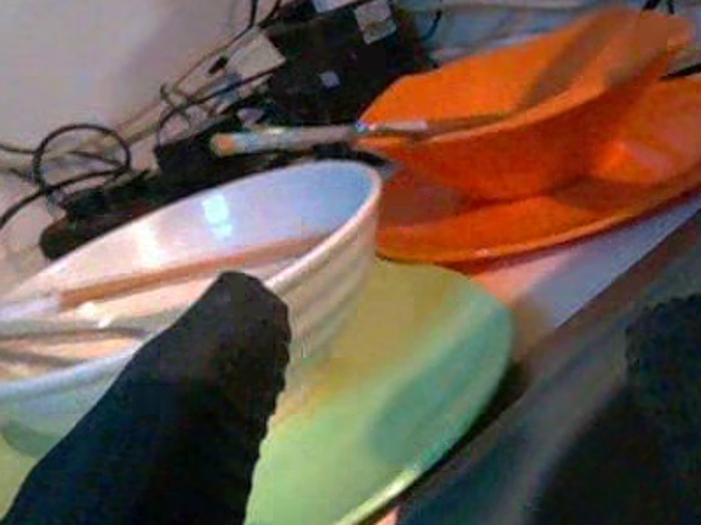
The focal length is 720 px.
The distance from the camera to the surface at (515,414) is 0.222 metres.
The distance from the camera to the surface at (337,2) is 0.677 metres.
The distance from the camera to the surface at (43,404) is 0.211 metres.
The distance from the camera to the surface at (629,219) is 0.308 metres.
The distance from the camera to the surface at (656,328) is 0.092 metres.
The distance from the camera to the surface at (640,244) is 0.290 metres.
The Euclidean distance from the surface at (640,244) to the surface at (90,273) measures 0.239 metres.
